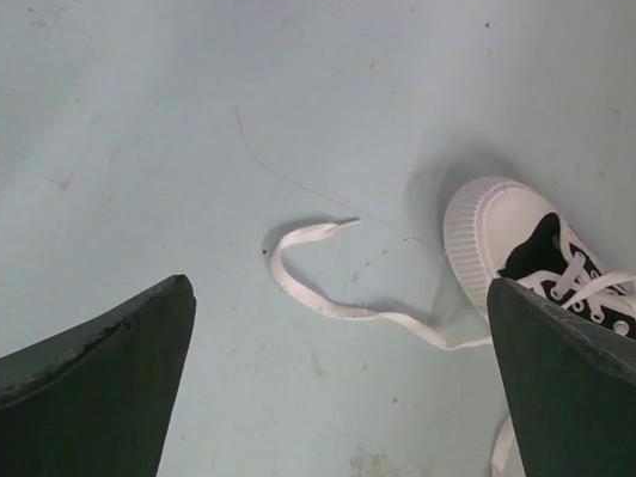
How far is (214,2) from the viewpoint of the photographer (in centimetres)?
32.7

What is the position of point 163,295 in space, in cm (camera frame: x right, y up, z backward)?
(-3.8, -1.4, -13.0)

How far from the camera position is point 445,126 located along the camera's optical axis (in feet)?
1.24

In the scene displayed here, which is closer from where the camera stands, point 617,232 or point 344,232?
point 344,232

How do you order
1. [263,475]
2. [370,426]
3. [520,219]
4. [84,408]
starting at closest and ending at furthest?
[84,408]
[263,475]
[370,426]
[520,219]

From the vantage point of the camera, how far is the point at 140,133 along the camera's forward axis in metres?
0.29

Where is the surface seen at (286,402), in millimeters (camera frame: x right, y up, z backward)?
(-17, -92, -292)

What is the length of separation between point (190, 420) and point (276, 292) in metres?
0.08

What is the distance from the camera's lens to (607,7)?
486 mm

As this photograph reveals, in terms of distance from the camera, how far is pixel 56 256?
265 mm

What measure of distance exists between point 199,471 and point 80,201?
0.15 metres

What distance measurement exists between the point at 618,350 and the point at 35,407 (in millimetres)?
97

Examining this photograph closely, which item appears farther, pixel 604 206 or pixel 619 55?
pixel 619 55

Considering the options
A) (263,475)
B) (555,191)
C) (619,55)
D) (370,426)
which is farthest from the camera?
(619,55)

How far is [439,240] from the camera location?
13.91 inches

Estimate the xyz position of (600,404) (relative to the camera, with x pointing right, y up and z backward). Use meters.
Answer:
(0.047, -0.028, -0.083)

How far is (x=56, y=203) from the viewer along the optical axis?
0.27 meters

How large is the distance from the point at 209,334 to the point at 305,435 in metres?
0.08

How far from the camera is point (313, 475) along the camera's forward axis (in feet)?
0.95

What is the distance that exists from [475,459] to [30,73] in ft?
1.14

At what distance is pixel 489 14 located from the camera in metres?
0.42

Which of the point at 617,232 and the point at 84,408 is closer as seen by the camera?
the point at 84,408

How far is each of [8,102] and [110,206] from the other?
0.240 ft
